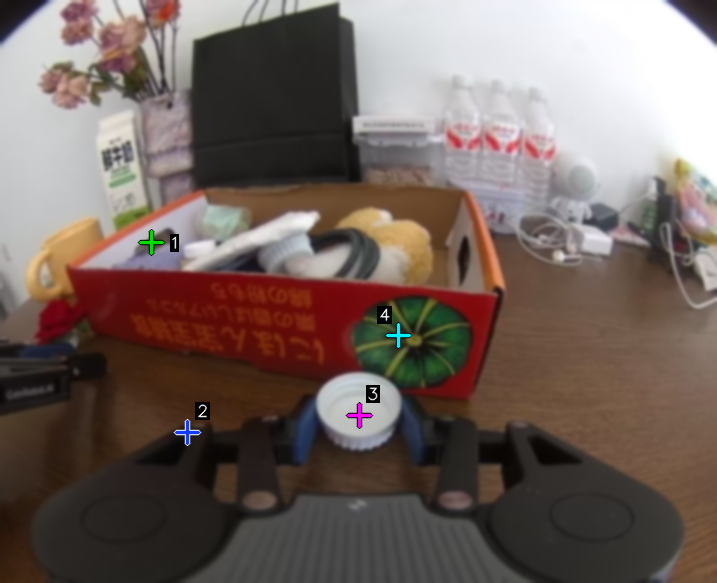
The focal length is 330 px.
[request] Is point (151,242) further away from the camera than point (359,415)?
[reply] yes
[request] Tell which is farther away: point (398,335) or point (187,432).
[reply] point (398,335)
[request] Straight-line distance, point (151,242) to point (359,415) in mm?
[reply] 306
